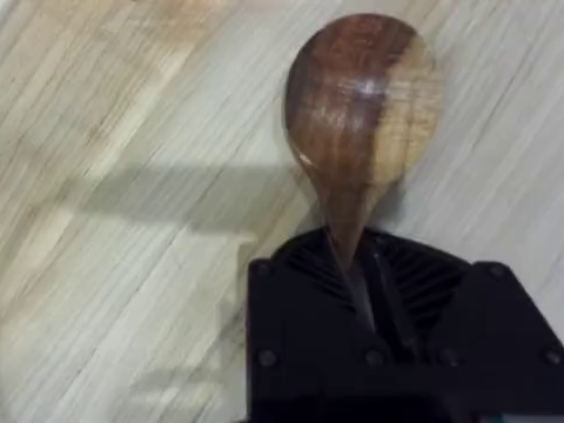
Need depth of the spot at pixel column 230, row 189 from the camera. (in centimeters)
21.1 cm

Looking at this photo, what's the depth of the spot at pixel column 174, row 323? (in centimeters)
20.8 cm

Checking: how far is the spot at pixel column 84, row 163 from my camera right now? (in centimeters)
20.8 cm

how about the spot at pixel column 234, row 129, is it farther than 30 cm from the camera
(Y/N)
N

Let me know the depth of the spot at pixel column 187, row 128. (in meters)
0.211 m

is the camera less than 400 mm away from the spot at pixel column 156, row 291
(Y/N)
Y

